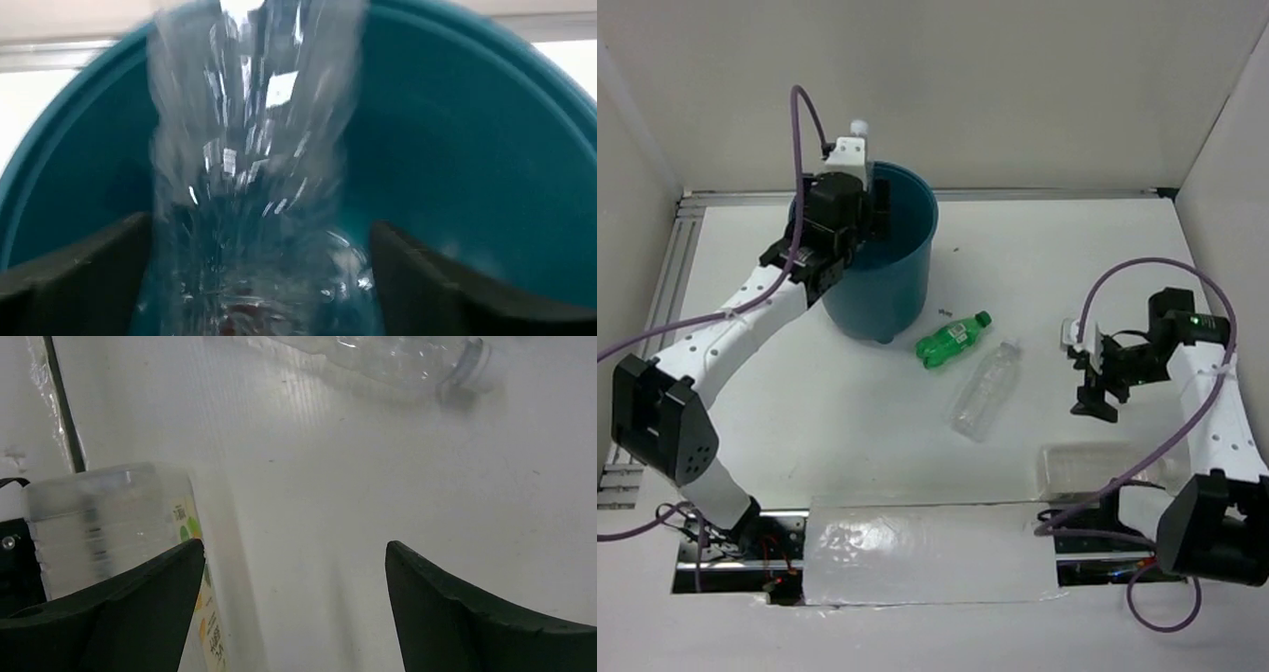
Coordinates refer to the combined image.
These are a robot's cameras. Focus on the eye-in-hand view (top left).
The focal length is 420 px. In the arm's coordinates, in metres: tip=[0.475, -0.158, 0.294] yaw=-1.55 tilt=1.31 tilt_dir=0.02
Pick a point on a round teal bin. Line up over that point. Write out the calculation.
Round teal bin: at (466, 156)
Going straight down, the gripper lands at: (271, 316)
Gap right in the image ≈ 0.103 m
Gap up in the image ≈ 0.054 m
Image right, in the arm's axes = (cos(yaw), sin(yaw)) = (cos(-1.55), sin(-1.55)) = (0.021, -1.000)
Image up, in the arm's axes = (-sin(yaw), cos(yaw)) = (1.000, 0.021)
Move = gap right · image right + gap up · image up = 0.103 · (0.021, -1.000) + 0.054 · (1.000, 0.021) = (0.056, -0.102) m
Goal = tip + move = (0.475, -0.158) + (0.056, -0.102) = (0.531, -0.260) m
Length of the move = √(0.056² + (-0.102)²) = 0.116 m
Lined up already (within 0.02 m)? 0.116 ≥ 0.02, so no
